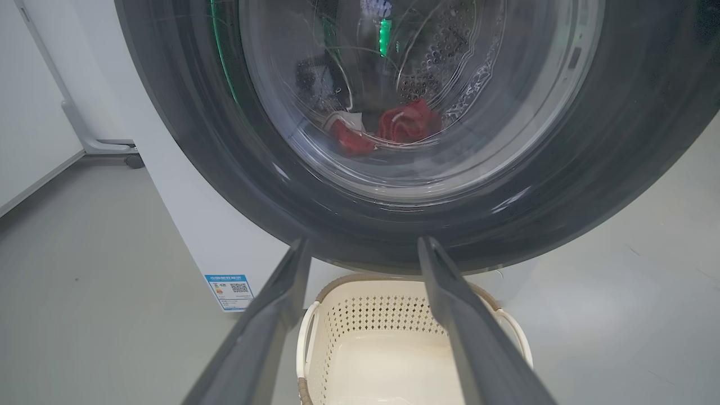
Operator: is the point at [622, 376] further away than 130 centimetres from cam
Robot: no
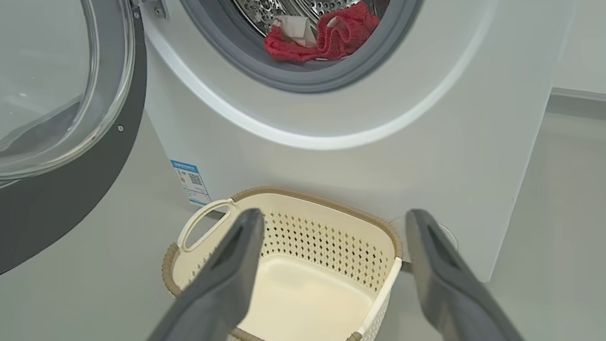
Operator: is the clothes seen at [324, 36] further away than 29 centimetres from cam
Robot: yes
